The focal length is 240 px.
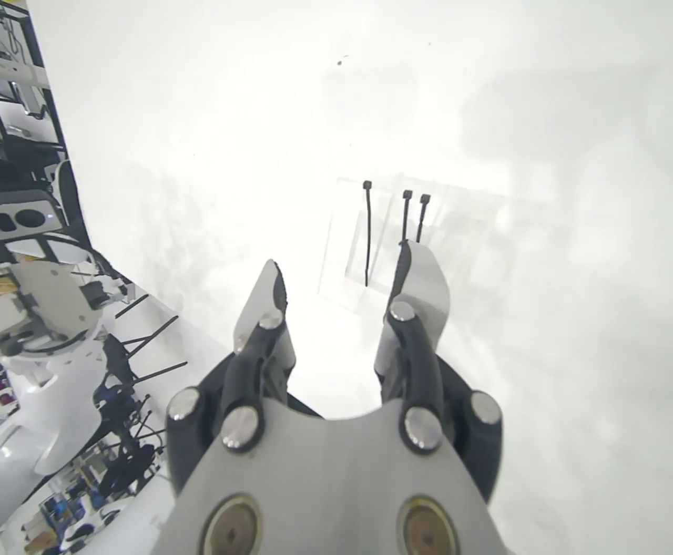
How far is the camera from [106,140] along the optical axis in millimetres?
338

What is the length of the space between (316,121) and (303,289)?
161 millimetres

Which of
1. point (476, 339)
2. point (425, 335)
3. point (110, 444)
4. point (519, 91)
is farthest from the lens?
point (110, 444)

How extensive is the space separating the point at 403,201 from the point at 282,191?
122 mm

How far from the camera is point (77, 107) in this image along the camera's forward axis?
34.9 centimetres

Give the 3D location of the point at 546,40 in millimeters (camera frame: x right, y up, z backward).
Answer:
(99, 112, -119)

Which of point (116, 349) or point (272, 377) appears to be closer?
point (272, 377)

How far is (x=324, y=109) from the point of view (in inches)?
7.24

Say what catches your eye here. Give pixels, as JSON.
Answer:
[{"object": "clear holder", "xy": [334, 247]}]

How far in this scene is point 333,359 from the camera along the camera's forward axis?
0.26 m

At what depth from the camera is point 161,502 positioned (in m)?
0.37

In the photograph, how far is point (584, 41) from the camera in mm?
113

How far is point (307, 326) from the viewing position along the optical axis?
0.27m

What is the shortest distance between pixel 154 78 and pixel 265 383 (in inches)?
13.97

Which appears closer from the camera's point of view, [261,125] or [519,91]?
[519,91]

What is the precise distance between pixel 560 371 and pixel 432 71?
21.2cm

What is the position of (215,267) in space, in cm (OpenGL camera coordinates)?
(-18.7, -0.8, -32.2)

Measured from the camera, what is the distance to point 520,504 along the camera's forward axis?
19.4 centimetres
